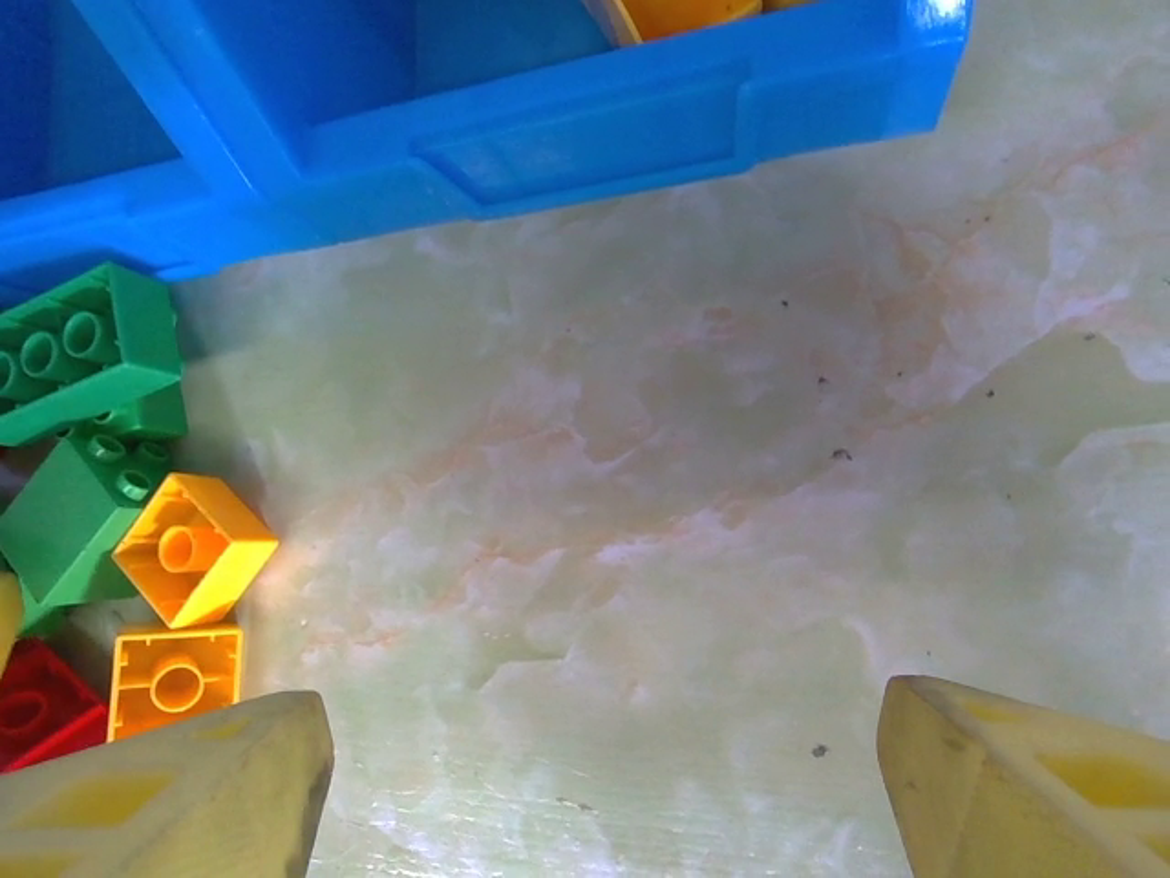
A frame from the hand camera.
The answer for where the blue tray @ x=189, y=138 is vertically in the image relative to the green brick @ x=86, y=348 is up.
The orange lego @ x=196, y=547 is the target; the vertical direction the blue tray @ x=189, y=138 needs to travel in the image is down.
